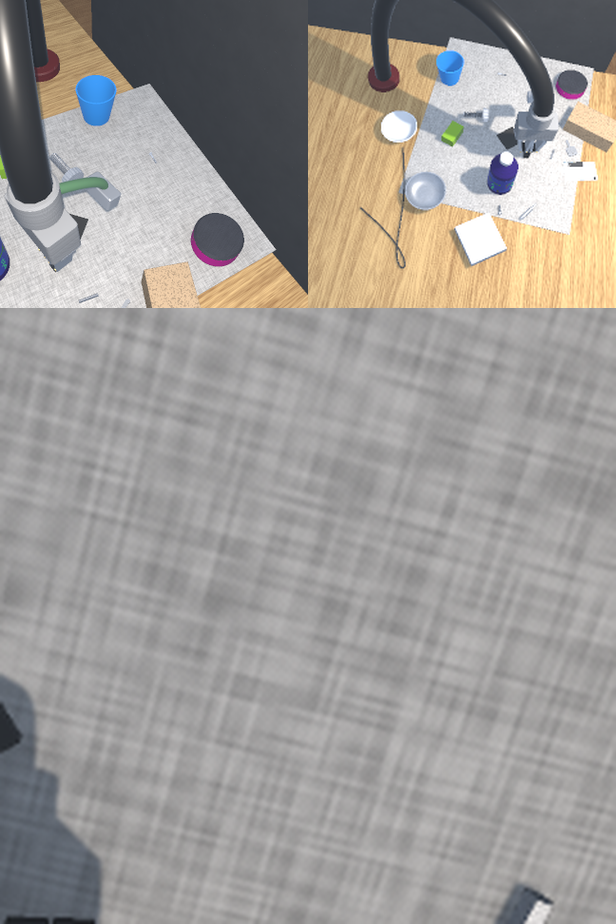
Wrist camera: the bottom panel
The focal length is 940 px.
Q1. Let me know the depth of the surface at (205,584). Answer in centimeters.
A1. ~14.2 centimeters

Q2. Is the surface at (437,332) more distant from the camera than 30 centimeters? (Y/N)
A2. N

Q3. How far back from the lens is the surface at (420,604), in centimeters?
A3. ~14.9 centimeters

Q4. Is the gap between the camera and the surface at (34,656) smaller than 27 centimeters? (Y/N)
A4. Y

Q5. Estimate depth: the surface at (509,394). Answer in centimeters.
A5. ~14.7 centimeters

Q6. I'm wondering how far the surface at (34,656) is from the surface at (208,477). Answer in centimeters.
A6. ~3.7 centimeters

